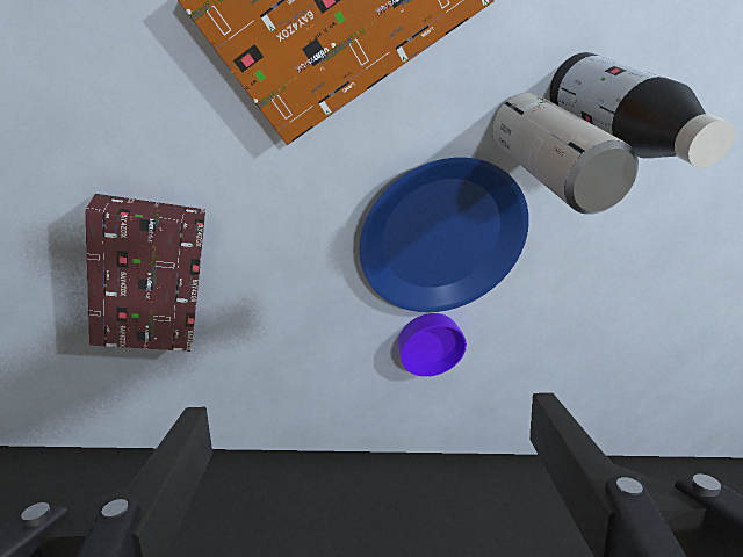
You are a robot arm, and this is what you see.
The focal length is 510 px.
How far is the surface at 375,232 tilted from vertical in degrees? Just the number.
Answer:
61
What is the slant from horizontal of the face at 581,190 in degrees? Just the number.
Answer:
0
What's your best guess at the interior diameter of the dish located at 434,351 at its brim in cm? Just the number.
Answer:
7.0
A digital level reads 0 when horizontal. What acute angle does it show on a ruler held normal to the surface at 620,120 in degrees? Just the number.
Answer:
0
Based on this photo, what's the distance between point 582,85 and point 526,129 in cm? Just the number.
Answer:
5.8
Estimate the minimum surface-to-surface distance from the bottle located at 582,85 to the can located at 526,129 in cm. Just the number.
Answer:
0.5
